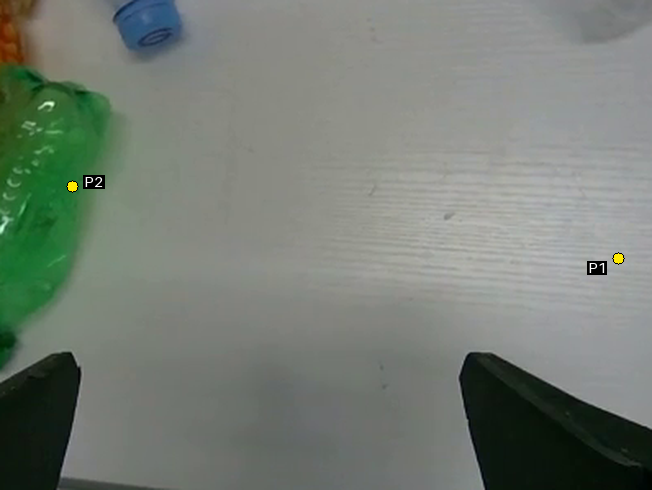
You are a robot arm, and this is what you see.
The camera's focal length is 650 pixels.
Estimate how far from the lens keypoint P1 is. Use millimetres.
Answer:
305 mm
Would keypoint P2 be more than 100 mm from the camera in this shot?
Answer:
Yes
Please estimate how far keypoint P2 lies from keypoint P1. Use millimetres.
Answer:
259 mm
